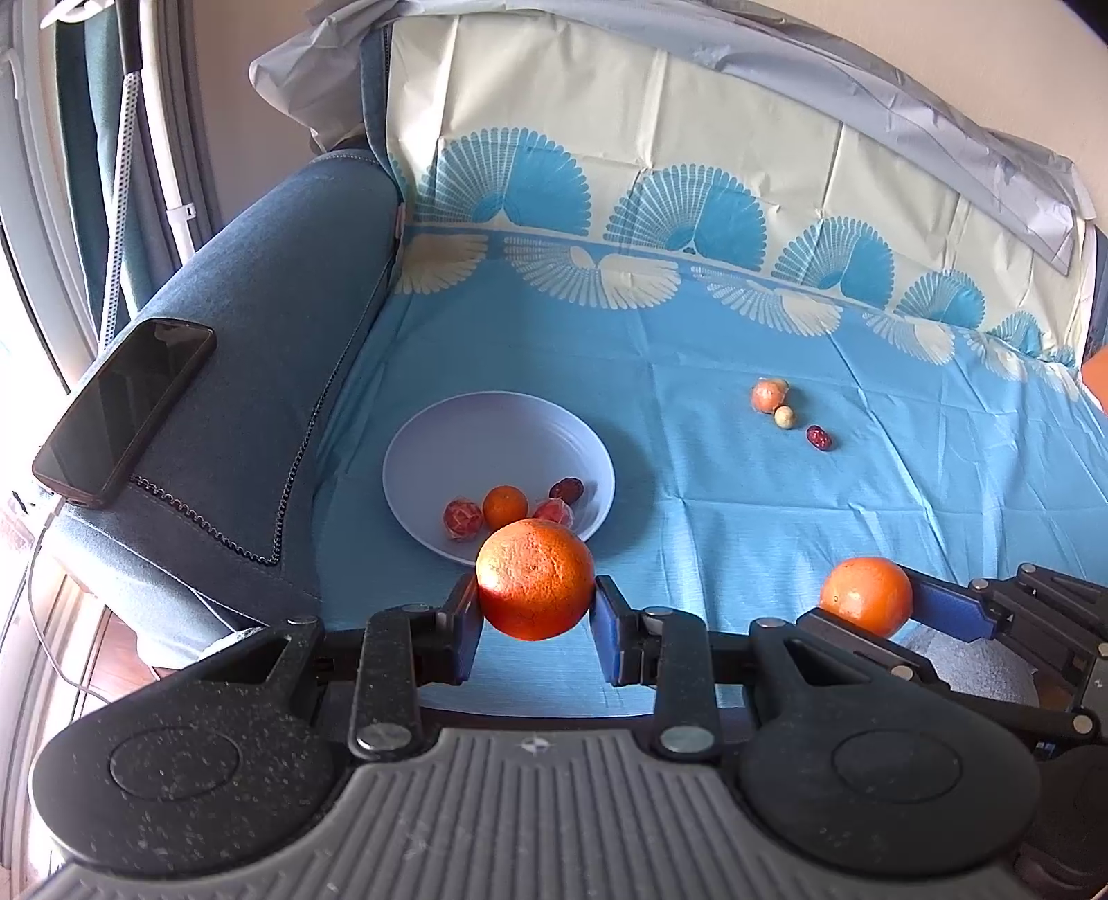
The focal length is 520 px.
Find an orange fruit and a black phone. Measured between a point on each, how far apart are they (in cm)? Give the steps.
Orange fruit: at (532, 567), depth ≈ 13.9 cm
Black phone: at (109, 423), depth ≈ 23.9 cm
Offset across the image ≈ 27.3 cm
Depth offset = 23.9 - 13.9 = 10.0 cm
Total distance = √(offset across the image² + depth offset²) = √(27.3² + 10.0²) = 29.1 cm
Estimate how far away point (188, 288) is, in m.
0.351
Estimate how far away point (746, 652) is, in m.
0.091
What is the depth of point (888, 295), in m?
0.779
